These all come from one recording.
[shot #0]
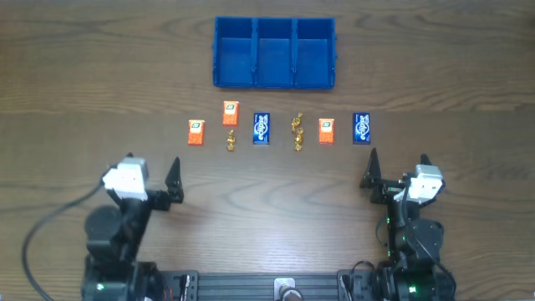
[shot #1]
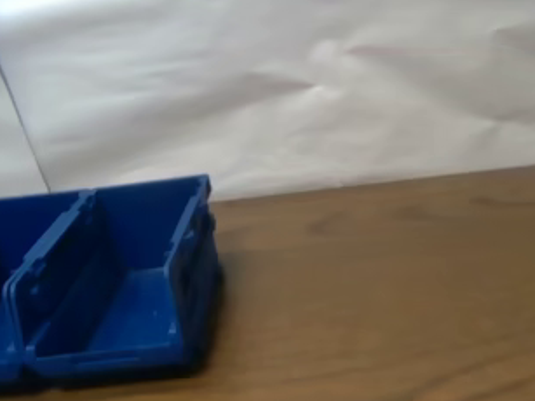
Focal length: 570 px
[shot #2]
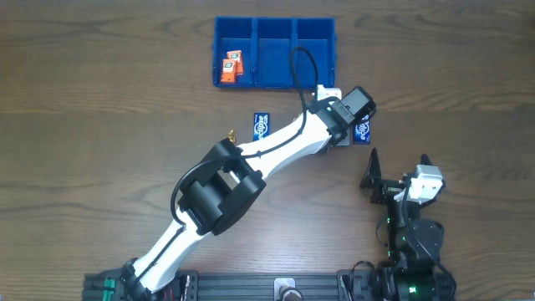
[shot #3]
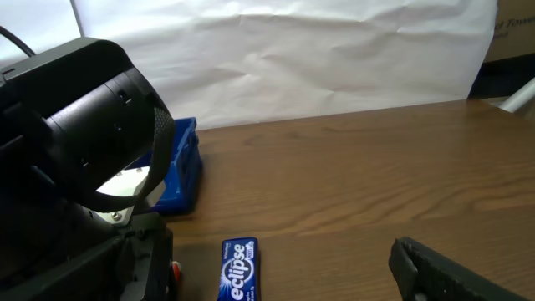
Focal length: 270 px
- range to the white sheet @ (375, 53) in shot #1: 22.0 inches
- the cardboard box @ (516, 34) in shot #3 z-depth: 24.2 inches
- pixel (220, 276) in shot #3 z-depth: 11.3 inches
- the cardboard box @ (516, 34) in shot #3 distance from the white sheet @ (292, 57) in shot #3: 20.6 inches
